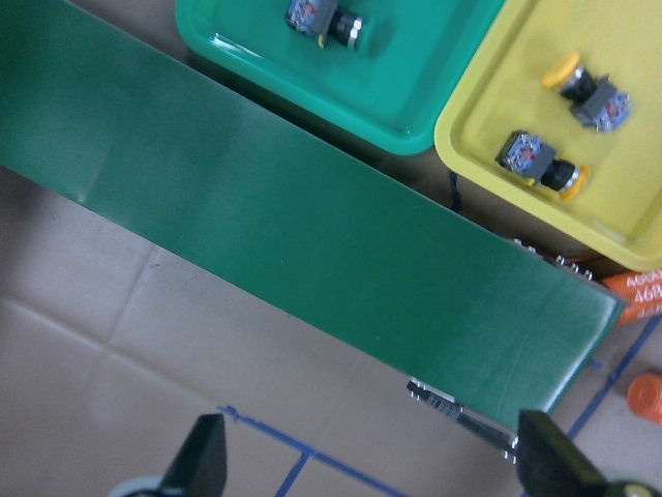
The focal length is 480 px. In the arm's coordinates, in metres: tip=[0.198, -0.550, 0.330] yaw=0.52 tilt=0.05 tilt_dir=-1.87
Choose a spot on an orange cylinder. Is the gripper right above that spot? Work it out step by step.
Orange cylinder: at (644, 392)
Where the gripper would land: (359, 277)
Offset right in the image ≈ 0.288 m
Offset up in the image ≈ -0.133 m
Image right, in the arm's axes = (cos(yaw), sin(yaw)) = (cos(0.52), sin(0.52)) = (0.868, 0.497)
Image up, in the arm's axes = (-sin(yaw), cos(yaw)) = (-0.497, 0.868)
Move = offset right * image right + offset up * image up = 0.288 * (0.868, 0.497) + (-0.133) * (-0.497, 0.868) = (0.316, 0.028) m
New position = tip + move = (0.198, -0.550) + (0.316, 0.028) = (0.514, -0.522) m
Distance to move = sqrt(0.316^2 + 0.028^2) = 0.317 m
Lined up (within 0.02 m)? 0.317 >= 0.02, so no
